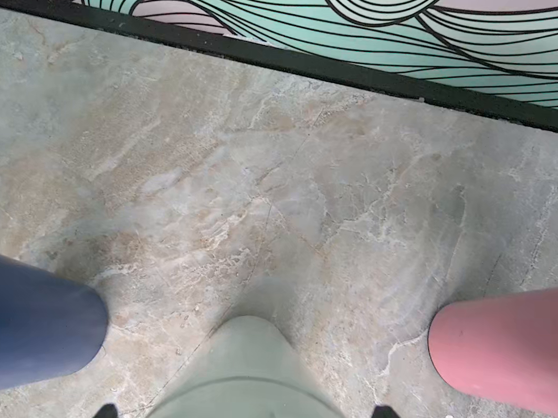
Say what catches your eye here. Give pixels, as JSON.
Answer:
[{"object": "thermos", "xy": [250, 378]}]

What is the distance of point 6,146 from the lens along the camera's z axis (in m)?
0.283

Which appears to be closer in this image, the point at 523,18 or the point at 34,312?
the point at 34,312

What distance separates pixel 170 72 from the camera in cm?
32.9

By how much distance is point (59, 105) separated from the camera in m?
0.302

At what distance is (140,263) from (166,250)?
2.2 cm

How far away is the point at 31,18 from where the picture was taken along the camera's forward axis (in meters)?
0.325

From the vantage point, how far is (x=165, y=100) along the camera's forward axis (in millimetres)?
319

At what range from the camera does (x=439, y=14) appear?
328 millimetres

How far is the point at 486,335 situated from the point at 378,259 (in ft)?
0.307

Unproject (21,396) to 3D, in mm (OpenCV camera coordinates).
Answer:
(-185, 126, 229)

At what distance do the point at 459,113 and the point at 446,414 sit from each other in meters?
0.246

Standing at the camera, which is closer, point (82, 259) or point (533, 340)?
point (533, 340)

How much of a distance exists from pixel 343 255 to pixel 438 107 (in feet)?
0.553

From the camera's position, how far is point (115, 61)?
32.2cm

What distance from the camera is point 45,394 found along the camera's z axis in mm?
232

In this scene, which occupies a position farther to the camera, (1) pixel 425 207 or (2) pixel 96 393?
(1) pixel 425 207

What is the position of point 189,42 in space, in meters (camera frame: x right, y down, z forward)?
(-0.093, -0.157, 0.359)
